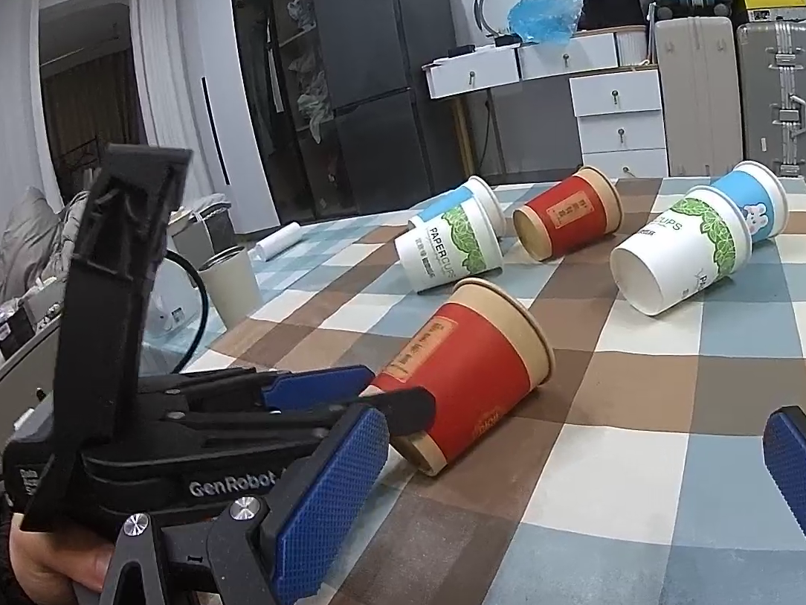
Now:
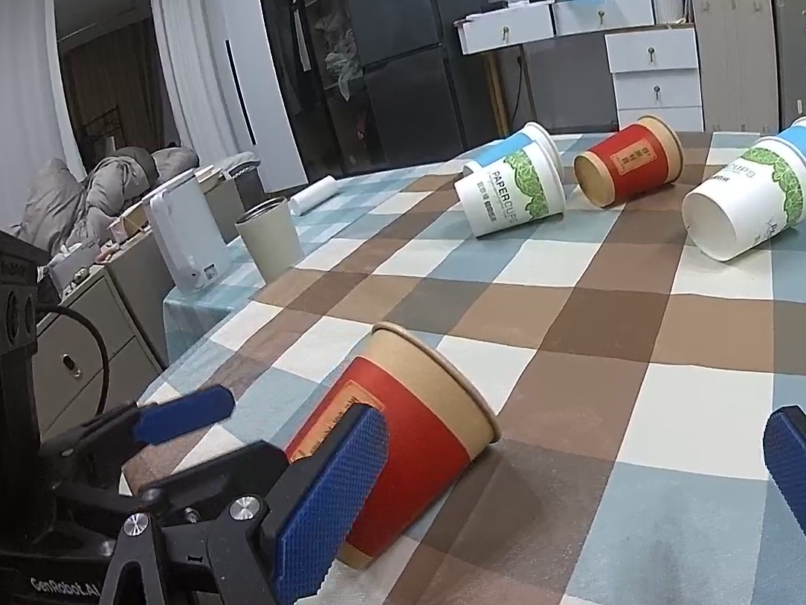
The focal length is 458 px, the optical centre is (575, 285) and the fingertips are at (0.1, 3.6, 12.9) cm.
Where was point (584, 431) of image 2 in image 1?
[493, 490]
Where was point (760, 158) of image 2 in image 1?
[689, 209]
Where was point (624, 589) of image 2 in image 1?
out of view
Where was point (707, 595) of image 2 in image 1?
out of view
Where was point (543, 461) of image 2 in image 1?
[451, 518]
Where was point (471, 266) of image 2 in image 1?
[409, 322]
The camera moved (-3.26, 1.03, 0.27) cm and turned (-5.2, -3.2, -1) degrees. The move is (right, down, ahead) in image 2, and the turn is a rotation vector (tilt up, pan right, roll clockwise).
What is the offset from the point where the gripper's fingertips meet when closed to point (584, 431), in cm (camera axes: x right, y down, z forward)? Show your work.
In image 1: (493, 490)
Lens distortion: too large to triangulate
Depth by eye ≈ 20.6 cm
Right of the camera ≈ 0.4 cm
Down from the camera ≈ 6.8 cm
From the fingertips = (right, down, depth) − fingertips = (0.4, 6.8, 20.6) − (0.1, 3.6, 12.9) = (0.3, 3.2, 7.7) cm
Would the fingertips close on that exact spot? no
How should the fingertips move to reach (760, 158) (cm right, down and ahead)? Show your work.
In image 1: (689, 209)
Lens distortion: too large to triangulate
Depth by eye ≈ 29.6 cm
Right of the camera ≈ 13.1 cm
Down from the camera ≈ -9.0 cm
From the fingertips = (right, down, depth) − fingertips = (13.1, -9.0, 29.6) − (0.1, 3.6, 12.9) = (13.0, -12.6, 16.7) cm
Would the fingertips close on that exact spot? no
